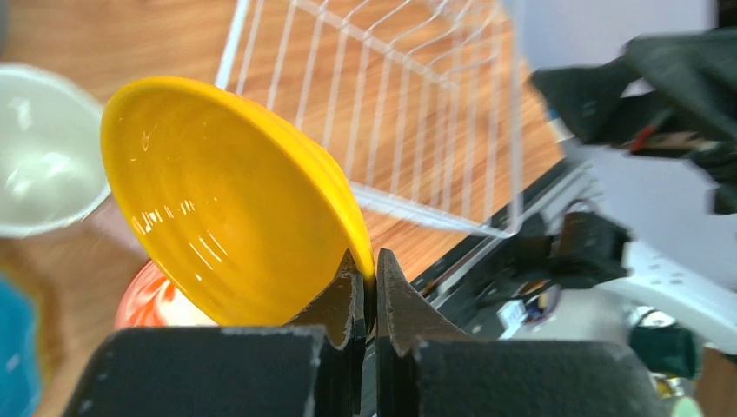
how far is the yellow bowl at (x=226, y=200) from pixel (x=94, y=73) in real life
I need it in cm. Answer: Roughly 21.8 cm.
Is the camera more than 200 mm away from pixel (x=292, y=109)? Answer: Yes.
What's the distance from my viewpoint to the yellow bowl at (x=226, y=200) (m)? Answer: Roughly 0.180 m.
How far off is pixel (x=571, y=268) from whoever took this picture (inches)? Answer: Roughly 17.8 in.
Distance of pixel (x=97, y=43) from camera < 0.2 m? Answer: No.
